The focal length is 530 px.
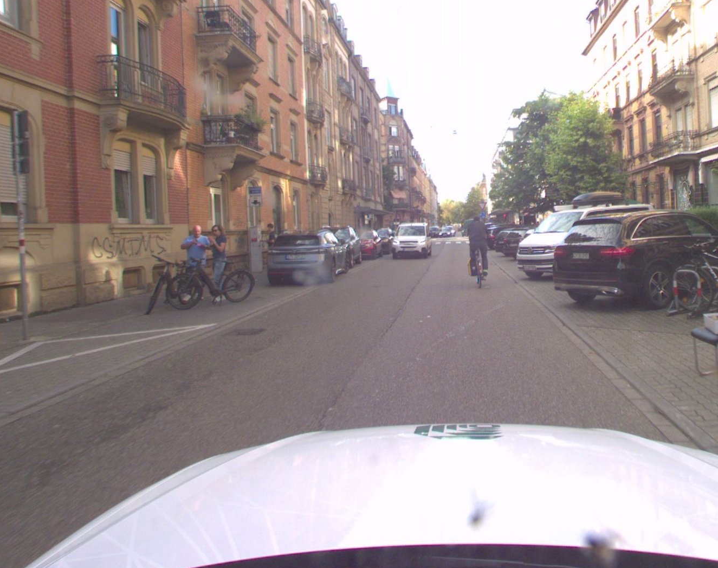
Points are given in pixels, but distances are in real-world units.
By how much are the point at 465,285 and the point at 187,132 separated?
9056mm

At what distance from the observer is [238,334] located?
844cm

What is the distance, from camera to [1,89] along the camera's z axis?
34.4 ft

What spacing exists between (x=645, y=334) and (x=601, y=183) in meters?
26.1

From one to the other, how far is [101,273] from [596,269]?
10475mm

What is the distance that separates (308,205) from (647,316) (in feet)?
76.5

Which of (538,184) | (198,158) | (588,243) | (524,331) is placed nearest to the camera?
(524,331)

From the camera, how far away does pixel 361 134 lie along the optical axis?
1776 inches

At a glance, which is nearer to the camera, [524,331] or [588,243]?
[524,331]

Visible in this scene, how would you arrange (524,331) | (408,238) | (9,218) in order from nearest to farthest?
1. (524,331)
2. (9,218)
3. (408,238)

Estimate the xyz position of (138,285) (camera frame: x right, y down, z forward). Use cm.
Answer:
(-528, -6, 1437)

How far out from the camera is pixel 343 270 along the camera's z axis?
17.7m

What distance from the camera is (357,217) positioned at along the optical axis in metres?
42.0

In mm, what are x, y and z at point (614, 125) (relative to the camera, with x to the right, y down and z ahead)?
(17705, -10698, 32998)

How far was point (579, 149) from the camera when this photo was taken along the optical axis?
96.8ft

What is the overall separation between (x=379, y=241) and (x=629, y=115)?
19.4 m

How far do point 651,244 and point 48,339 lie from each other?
9316mm

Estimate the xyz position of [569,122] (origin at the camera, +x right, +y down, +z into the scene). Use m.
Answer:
(12.52, -9.35, 28.61)

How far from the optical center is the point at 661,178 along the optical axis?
91.1 ft

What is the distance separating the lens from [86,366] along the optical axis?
695 centimetres

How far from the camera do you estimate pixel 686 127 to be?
23549mm

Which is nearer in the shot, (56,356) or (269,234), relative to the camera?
(56,356)

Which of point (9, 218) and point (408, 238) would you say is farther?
point (408, 238)
